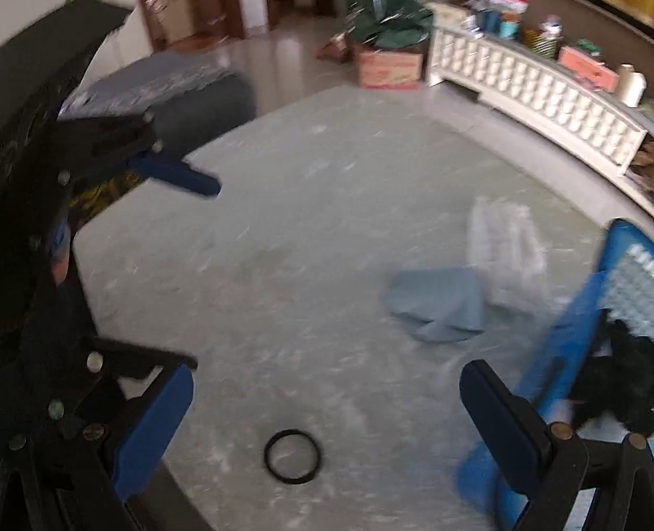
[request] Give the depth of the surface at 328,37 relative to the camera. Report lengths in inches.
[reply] 80.3 inches
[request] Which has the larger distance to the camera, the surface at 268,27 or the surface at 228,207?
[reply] the surface at 268,27
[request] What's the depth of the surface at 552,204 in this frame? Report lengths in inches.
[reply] 14.4 inches
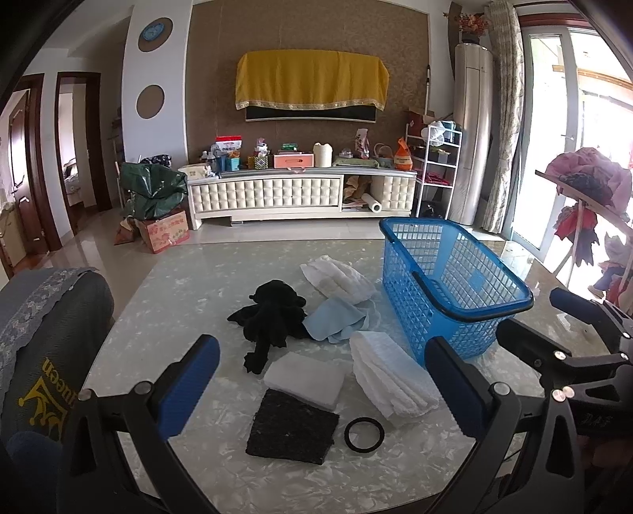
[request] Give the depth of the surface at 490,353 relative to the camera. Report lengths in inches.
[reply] 12.2 inches
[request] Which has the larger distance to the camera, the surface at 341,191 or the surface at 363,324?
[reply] the surface at 341,191
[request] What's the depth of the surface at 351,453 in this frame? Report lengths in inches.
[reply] 8.1 inches
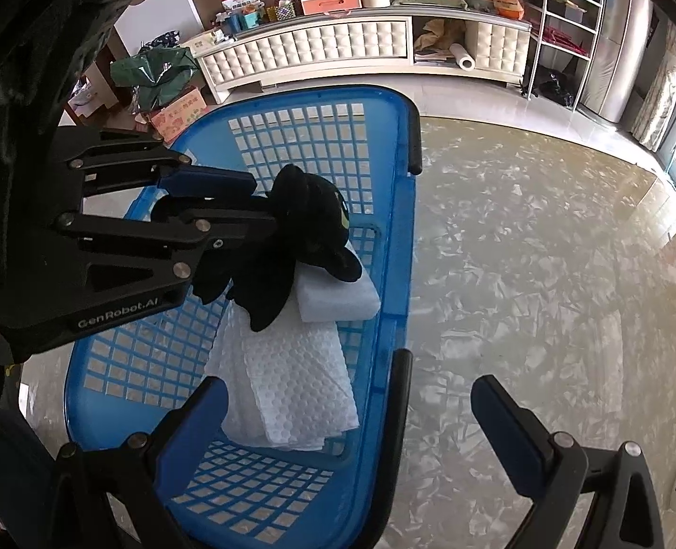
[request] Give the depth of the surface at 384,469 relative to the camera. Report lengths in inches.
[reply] 3.0 inches
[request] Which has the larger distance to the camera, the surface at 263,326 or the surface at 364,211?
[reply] the surface at 364,211
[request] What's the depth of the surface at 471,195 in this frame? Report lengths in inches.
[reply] 11.0 inches
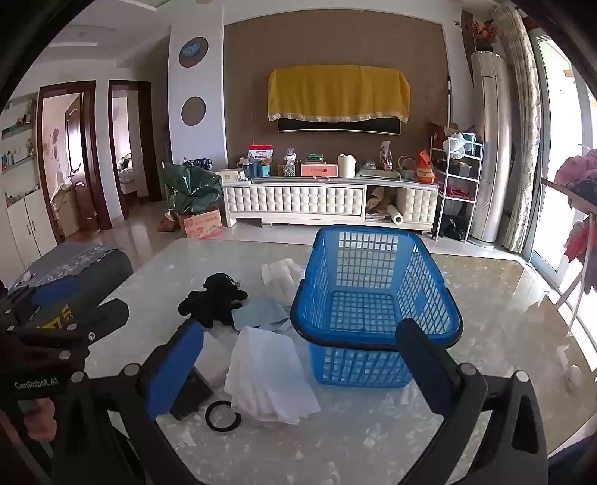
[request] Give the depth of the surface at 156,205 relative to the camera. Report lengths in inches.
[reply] 106.8 inches
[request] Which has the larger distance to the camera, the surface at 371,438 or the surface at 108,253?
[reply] the surface at 108,253
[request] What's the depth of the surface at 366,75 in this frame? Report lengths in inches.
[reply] 50.7 inches
